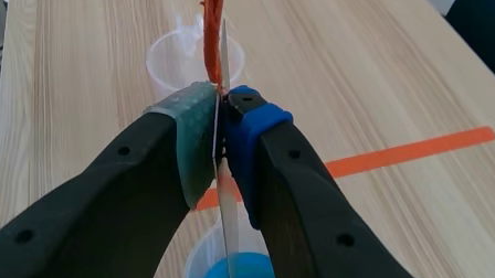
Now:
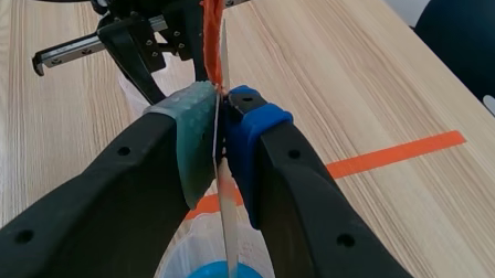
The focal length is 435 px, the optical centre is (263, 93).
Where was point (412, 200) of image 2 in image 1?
[441, 197]
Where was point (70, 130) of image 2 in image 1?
[95, 112]
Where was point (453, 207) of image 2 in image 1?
[483, 206]
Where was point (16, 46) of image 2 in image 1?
[42, 25]
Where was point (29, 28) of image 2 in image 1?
[55, 6]
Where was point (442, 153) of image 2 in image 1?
[473, 150]
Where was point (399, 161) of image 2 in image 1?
[428, 156]
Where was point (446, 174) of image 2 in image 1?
[477, 172]
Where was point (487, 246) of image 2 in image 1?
out of view
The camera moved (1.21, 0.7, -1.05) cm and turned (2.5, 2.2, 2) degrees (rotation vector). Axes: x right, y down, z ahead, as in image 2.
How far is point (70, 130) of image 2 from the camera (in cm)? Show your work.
Match in image 1: (95, 112)
Lens distortion: small
With the camera's turn undone = (95, 112) rotated by (-2.5, -2.2, -2) degrees = (76, 138)
Shift in y = 138 - 130 = 8 px, too small to triangulate
Estimated depth ≈ 48.2 cm
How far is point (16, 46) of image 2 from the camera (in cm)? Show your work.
Match in image 1: (42, 25)
Lens distortion: small
With the camera's turn undone = (42, 25) rotated by (-2.5, -2.2, -2) degrees = (20, 51)
Shift in y = 51 - 46 = 5 px, too small to triangulate
Estimated depth ≈ 56.7 cm
